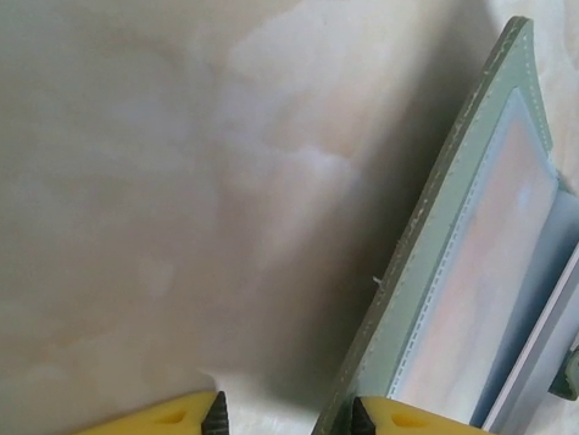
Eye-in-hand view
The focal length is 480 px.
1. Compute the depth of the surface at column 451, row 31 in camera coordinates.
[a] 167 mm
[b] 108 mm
[b] 108 mm
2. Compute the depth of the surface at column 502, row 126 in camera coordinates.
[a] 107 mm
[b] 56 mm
[a] 107 mm
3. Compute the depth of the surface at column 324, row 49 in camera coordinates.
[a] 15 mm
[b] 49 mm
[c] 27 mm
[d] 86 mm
[d] 86 mm
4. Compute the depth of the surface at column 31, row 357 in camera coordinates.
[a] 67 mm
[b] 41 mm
[a] 67 mm
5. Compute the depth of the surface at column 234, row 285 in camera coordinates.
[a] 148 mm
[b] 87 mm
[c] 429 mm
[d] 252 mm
[b] 87 mm
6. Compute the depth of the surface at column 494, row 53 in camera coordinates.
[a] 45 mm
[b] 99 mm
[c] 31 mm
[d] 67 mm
[b] 99 mm
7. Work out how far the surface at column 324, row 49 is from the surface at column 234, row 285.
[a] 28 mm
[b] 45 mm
[b] 45 mm
